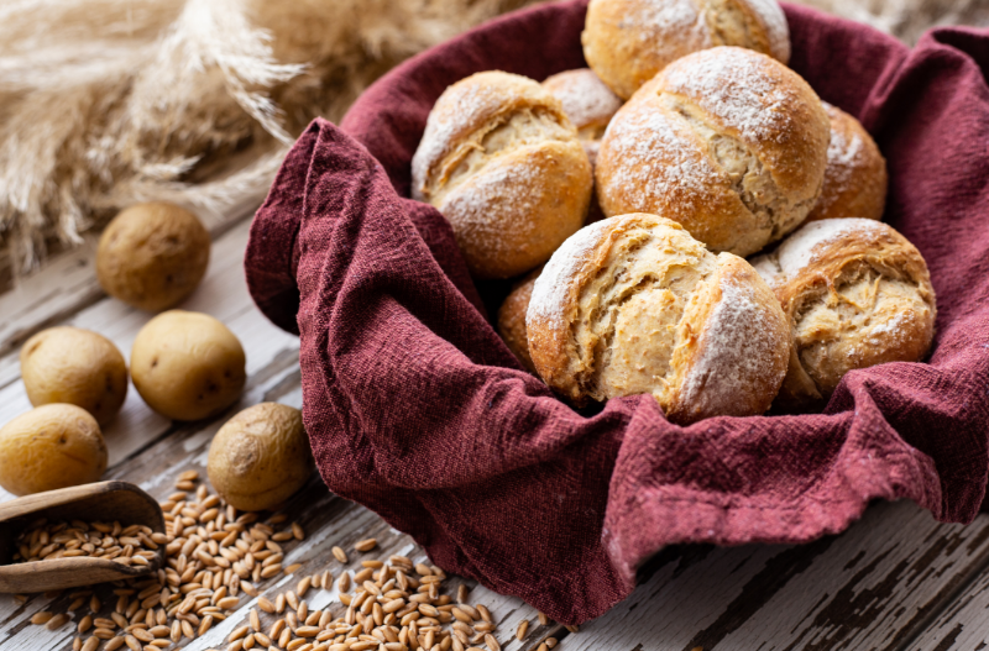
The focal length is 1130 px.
Prompt: please estimate depth for the point at (827,29)
I need it in cm. Number only.
Response: 47.3

Prompt: How far is the crusty bread roll @ (657,323) from where the picture was taken? I need it in cm. Number only.
Response: 36.3

Prompt: How far away from the viewer does the brown-skinned potato @ (260,457) sit? I need it in cm. Number only.
Response: 41.5

Prompt: How far off is the potato @ (187,365) from whoever took this picture? I need it in cm. Number only.
Response: 44.6

Prompt: Compute the depth of the point at (802,163) in camera coordinates. I need it in cm. Number only.
Response: 39.4

Prompt: distance camera the point at (984,402)
I need it in cm. Number only.
Response: 34.6

Prompt: Estimate, in the real 3D scene, the distance from the potato @ (187,365) to the crusty bread roll @ (657,323). I need it in cm. Number only.
Response: 19.3

